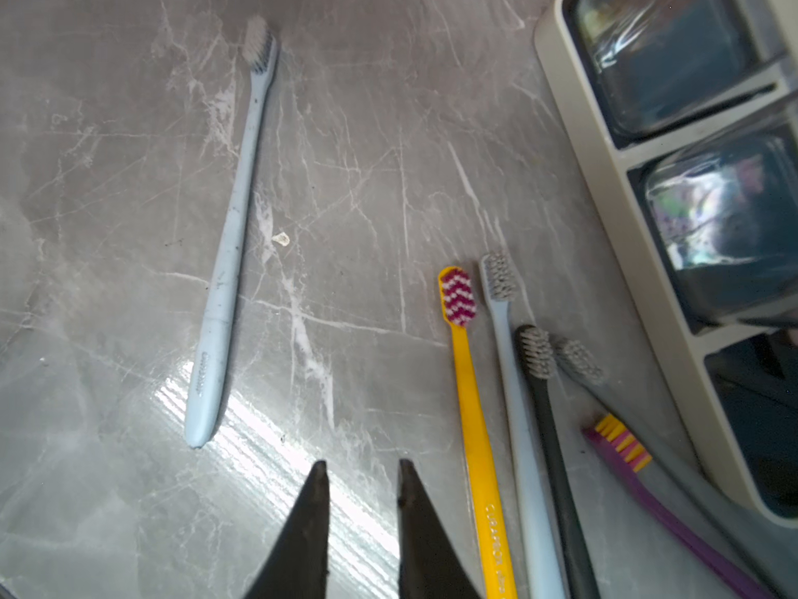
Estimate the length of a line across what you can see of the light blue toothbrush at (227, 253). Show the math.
True span ~ 19.5 cm
Edges: (197, 447), (265, 22)
Span in the image = sqrt((265 - 197)**2 + (447 - 22)**2) = 430 px
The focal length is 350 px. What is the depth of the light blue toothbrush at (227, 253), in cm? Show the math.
Distance from the camera = focal length * true span / span in the image = 350 * 19.5 / 430 = 15.9 cm
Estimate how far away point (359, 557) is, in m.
0.157
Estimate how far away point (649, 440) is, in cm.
15.3
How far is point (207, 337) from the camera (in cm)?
16.4
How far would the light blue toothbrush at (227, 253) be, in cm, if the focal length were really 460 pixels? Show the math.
Distance from the camera = focal length * true span / span in the image = 460 * 19.5 / 430 = 20.9 cm
